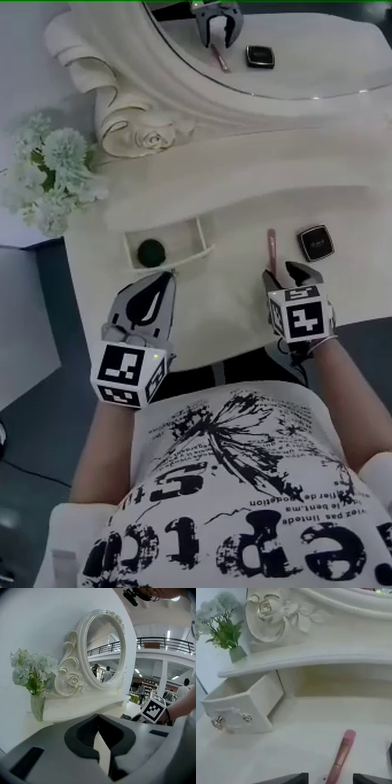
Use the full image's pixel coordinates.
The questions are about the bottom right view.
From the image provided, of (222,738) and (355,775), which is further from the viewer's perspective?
(222,738)

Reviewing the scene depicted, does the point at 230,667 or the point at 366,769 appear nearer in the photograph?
the point at 366,769

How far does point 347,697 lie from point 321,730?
91 millimetres

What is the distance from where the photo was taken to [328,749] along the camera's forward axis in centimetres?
13.2

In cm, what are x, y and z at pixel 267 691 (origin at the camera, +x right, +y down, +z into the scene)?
(-4.6, 0.9, 21.3)

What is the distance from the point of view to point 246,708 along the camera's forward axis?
6.75 inches

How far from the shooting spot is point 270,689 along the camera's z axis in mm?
220

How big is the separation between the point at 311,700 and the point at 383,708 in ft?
0.448

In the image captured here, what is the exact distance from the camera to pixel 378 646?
18.1 centimetres

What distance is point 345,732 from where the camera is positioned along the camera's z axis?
14.6 centimetres

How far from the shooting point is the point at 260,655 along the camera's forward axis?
315 millimetres

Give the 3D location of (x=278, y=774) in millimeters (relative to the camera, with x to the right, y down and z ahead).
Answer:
(-26, 107, 125)

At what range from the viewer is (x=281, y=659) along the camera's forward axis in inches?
7.85

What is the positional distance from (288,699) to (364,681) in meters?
0.177

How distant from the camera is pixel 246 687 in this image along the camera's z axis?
28.9cm

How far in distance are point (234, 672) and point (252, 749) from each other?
0.151 metres

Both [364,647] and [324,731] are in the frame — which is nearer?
[324,731]
